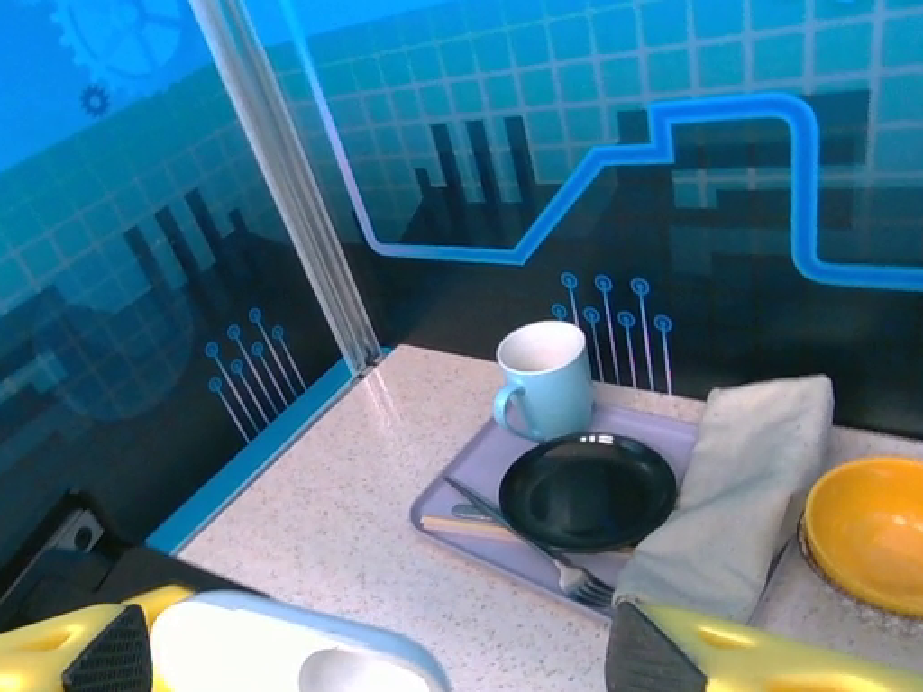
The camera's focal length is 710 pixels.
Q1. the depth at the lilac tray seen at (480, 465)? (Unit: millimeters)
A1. 711

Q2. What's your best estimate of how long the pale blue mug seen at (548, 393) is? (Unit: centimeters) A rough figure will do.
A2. 12

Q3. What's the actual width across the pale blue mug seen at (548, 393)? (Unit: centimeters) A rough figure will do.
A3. 8

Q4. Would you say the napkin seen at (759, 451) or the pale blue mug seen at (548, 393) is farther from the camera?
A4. pale blue mug

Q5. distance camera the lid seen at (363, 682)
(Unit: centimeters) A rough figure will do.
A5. 13

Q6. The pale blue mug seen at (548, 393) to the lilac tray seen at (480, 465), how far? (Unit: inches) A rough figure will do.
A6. 4

